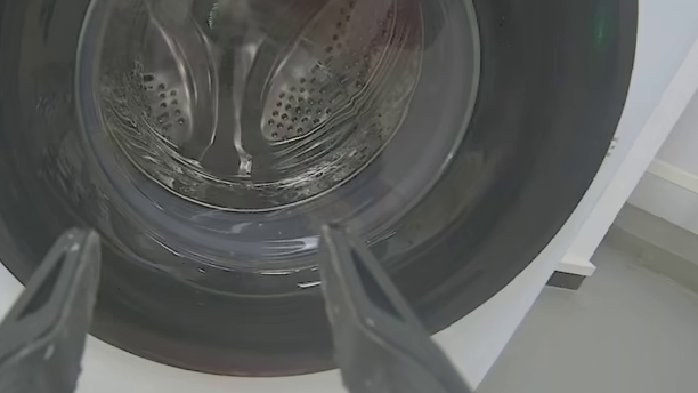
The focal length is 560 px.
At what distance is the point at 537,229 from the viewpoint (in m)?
0.494

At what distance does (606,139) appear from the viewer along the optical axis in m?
0.463

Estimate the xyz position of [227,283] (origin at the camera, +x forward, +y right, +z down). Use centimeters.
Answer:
(48.7, -10.7, 7.8)

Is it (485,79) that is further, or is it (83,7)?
(485,79)

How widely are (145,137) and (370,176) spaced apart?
0.210 m

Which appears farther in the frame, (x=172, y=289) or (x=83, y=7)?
(x=172, y=289)

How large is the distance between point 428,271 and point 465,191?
0.245ft

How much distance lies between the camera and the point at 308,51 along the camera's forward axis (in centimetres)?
47.2

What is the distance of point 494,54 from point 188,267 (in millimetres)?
294

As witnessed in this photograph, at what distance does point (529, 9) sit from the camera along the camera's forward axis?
41.9 cm

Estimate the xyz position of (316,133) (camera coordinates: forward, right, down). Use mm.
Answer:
(514, -31, -57)

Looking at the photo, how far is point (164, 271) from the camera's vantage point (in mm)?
462

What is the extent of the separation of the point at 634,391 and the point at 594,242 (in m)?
0.359

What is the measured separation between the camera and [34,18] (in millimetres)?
346

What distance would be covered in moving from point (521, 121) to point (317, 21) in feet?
0.566

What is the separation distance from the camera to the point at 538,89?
1.470 ft

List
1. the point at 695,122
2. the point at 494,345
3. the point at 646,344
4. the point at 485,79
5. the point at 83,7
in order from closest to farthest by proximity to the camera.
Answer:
the point at 83,7 → the point at 485,79 → the point at 494,345 → the point at 646,344 → the point at 695,122

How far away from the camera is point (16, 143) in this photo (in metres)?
0.374

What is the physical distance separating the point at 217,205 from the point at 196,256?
0.179ft

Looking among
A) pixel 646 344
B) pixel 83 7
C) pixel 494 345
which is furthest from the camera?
pixel 646 344

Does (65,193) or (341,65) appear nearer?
(65,193)

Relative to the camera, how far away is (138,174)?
47.3 centimetres

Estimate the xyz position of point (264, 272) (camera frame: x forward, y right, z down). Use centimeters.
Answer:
(50.7, -7.7, 6.9)
